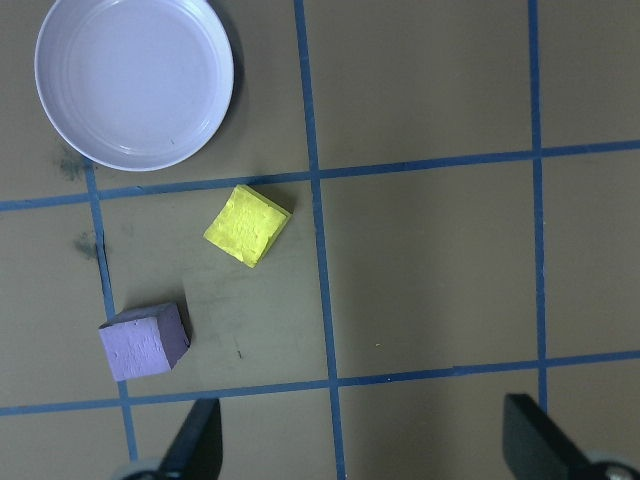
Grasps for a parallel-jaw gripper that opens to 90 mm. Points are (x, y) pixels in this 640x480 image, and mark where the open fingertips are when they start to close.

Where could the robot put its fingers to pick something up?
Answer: [[113, 311], [181, 363]]

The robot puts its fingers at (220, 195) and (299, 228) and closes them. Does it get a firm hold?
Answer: Yes

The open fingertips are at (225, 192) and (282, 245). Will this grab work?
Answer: Yes

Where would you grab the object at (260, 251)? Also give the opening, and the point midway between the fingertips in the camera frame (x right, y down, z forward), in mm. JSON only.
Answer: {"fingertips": [[219, 201], [283, 245]], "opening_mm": 79, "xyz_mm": [-76, -14, 475]}

